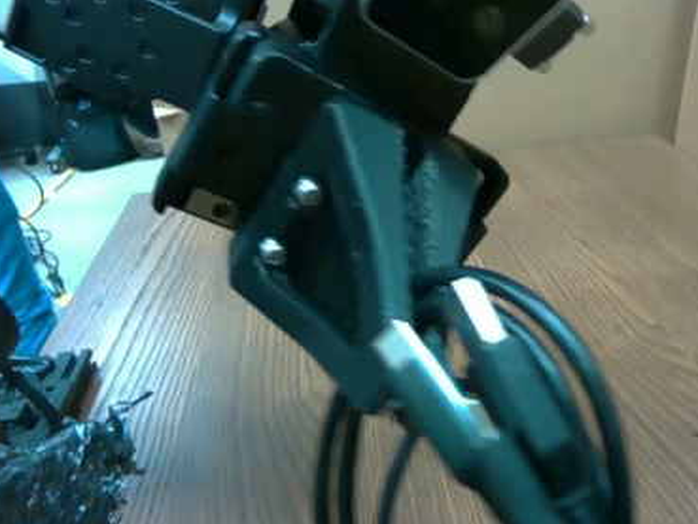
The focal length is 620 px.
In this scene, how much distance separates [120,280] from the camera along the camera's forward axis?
2.283ft

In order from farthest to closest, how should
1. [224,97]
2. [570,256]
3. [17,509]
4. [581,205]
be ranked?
1. [581,205]
2. [570,256]
3. [224,97]
4. [17,509]

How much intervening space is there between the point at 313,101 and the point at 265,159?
0.025m

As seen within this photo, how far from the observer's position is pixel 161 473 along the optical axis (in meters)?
0.448

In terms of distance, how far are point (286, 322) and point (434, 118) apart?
0.248 feet

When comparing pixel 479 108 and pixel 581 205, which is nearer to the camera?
pixel 581 205

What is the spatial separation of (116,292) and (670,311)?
0.552 m

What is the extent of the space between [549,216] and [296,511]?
0.471 m

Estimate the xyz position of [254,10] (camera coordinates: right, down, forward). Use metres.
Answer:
(-0.036, -0.097, 0.238)

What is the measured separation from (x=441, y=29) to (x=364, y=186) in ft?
0.169

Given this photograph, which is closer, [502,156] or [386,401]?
[386,401]

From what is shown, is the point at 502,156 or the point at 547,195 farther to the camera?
the point at 502,156

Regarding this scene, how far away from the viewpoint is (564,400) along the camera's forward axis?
11.1 cm

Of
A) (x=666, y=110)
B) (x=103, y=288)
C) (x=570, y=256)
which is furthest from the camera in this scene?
(x=666, y=110)

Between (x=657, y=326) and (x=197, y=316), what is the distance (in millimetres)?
426

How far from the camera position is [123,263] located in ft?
2.397

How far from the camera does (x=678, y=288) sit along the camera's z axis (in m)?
0.561

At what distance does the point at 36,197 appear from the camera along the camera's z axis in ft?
9.341

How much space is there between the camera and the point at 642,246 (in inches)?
25.01

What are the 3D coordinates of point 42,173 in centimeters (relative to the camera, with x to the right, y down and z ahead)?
(-145.6, -43.4, 314.7)

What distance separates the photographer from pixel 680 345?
490 mm

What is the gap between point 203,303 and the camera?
2.093 ft

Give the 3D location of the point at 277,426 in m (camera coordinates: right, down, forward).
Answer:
(-0.051, 0.121, 0.473)
